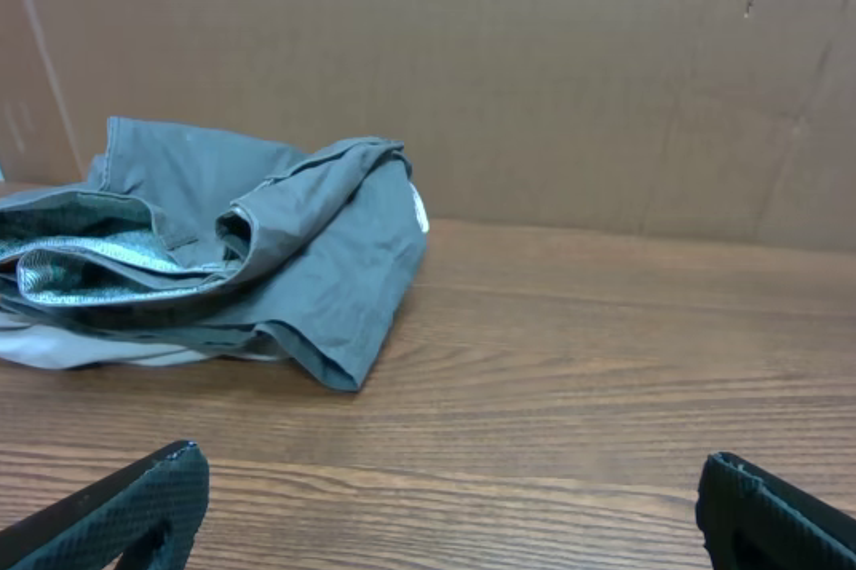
<question>Is the gap between the fingertips and the gray garment at (x=225, y=240) smaller than 60 centimetres?</question>
<answer>Yep.</answer>
